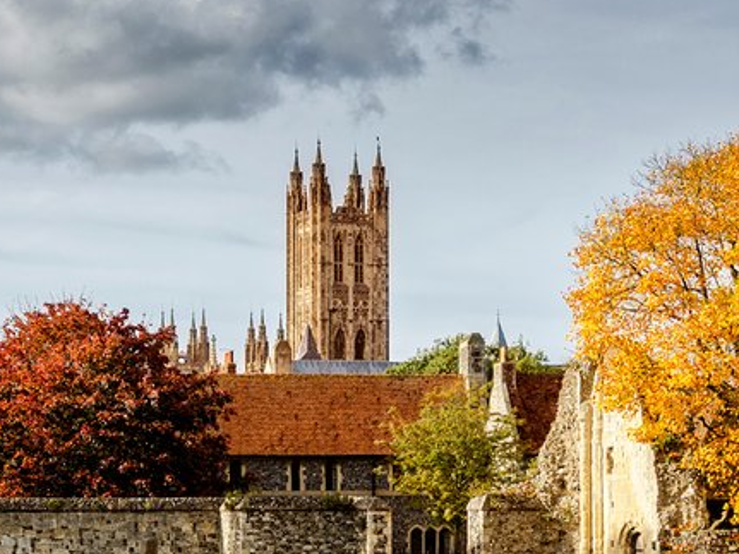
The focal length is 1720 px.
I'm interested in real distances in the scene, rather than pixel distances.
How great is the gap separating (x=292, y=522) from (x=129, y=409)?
256 inches

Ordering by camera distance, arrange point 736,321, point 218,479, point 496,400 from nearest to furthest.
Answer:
point 736,321 → point 218,479 → point 496,400

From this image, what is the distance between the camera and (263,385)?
67.0m

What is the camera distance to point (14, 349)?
47632mm

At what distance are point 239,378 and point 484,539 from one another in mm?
24555

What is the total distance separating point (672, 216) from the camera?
4184 centimetres

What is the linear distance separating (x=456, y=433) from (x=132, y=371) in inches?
642

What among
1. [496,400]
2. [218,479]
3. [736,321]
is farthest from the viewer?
[496,400]

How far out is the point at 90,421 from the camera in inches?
1747

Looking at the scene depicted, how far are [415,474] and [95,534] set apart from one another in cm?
2084

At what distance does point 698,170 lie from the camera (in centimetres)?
4236

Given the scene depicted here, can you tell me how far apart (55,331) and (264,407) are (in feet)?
62.5

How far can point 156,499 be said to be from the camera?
41.2m

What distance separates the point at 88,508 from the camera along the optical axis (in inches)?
1607

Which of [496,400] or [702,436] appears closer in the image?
[702,436]

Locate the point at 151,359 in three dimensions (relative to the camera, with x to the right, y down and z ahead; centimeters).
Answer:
(-596, 225, 4685)

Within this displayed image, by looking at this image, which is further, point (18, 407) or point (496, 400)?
point (496, 400)

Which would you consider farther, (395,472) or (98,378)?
(395,472)

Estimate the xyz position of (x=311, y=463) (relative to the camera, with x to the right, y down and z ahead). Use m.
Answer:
(-2.20, 7.05, 64.65)

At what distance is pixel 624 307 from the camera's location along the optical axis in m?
42.4

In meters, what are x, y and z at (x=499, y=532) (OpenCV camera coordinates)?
(3.37, 6.61, 44.50)

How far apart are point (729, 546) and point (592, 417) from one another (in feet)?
21.8

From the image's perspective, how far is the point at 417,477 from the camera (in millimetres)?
58155
